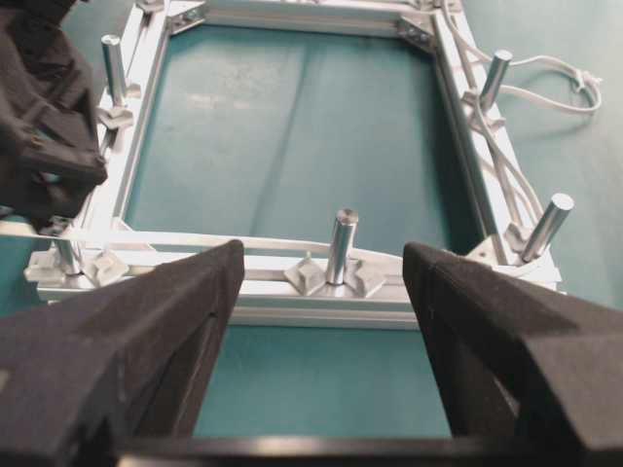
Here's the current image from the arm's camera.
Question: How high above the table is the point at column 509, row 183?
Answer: 1.2in

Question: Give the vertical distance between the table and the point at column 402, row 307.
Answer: 1.0in

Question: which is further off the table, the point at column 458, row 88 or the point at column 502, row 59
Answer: the point at column 502, row 59

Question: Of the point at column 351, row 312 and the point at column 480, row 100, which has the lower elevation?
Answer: the point at column 351, row 312

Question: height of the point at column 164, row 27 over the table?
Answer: 0.8in

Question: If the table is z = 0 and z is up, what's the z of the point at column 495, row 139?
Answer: 1.2in

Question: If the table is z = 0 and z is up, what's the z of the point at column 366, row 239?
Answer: 0.0in

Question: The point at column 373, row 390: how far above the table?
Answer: 0.0in

